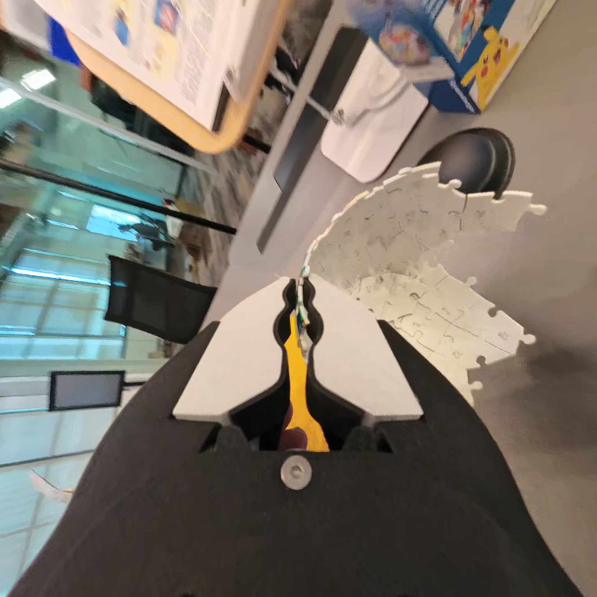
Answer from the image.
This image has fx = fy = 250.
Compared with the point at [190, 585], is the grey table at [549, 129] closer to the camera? no
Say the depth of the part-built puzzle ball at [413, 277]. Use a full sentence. The part-built puzzle ball at [413, 277] lies at roughly 7.3 inches from the camera.
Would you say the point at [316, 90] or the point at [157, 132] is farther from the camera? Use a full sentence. Between the point at [316, 90] and the point at [157, 132], the one lying at greater depth is the point at [157, 132].
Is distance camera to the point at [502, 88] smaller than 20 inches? yes
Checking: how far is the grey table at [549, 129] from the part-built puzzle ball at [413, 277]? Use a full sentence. The distance separating the grey table at [549, 129] and the part-built puzzle ball at [413, 277] is roughly 5.4 inches.
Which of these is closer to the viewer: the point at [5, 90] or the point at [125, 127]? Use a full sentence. Between the point at [5, 90] and the point at [125, 127], the one that comes first in depth is the point at [5, 90].
